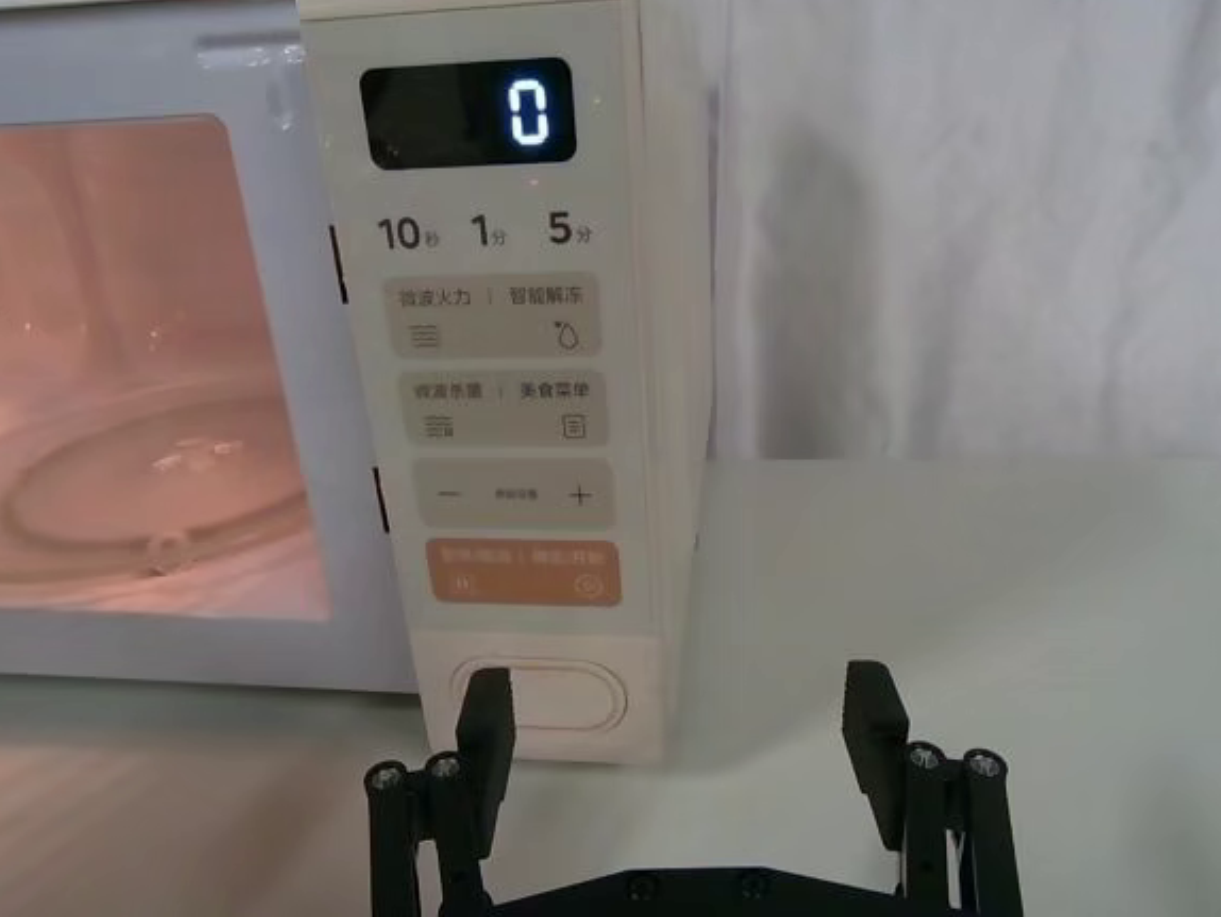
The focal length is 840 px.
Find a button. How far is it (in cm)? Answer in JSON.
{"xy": [571, 694], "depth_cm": 26.9}
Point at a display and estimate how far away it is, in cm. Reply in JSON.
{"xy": [454, 113], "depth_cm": 20.4}
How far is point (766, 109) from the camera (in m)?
0.522
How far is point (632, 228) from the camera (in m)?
0.212
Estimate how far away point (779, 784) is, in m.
0.287
